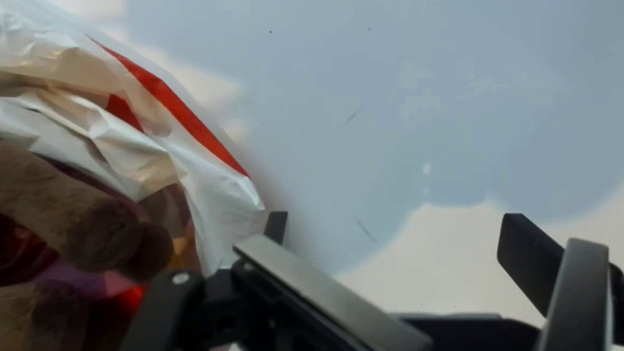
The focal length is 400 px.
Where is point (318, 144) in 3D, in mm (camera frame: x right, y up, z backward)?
(4, 18, -235)

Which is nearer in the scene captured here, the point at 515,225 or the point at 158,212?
the point at 515,225

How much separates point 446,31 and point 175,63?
154mm

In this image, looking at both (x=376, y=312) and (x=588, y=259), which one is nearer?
(x=376, y=312)

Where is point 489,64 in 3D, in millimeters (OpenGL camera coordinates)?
(101, 63, -223)

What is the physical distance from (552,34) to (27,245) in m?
0.297

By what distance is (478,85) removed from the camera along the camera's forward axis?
225mm

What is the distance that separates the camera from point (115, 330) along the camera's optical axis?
19.1 cm

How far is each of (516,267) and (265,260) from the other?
0.325 ft

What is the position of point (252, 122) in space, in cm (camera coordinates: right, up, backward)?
(-3.5, 3.1, -23.3)

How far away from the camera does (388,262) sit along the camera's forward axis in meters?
0.252

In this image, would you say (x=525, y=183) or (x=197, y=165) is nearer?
(x=197, y=165)

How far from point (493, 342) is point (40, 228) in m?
0.158

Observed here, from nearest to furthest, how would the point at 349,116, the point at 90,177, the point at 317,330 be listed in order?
the point at 317,330
the point at 90,177
the point at 349,116

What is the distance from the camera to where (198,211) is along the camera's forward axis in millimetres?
186

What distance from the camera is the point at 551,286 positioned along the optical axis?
0.416ft

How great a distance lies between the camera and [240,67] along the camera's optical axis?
227 millimetres

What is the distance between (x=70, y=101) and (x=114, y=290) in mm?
93

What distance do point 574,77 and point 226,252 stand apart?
0.707 ft

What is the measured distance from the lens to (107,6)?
0.222 m

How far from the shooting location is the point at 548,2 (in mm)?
215

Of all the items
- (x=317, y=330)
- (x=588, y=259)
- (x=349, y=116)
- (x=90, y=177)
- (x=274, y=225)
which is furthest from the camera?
(x=349, y=116)

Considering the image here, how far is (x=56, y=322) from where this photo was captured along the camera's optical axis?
0.167 meters
